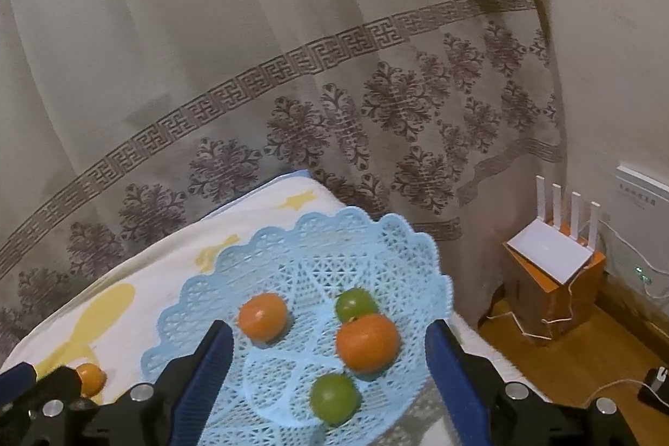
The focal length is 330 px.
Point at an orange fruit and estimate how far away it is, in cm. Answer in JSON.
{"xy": [367, 341], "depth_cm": 18.5}
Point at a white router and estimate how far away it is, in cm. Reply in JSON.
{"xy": [560, 253], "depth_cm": 71.2}
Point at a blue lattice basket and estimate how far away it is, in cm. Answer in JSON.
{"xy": [262, 434], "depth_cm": 18.2}
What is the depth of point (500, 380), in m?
0.078
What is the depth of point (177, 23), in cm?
42.2
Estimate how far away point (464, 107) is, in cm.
68.3
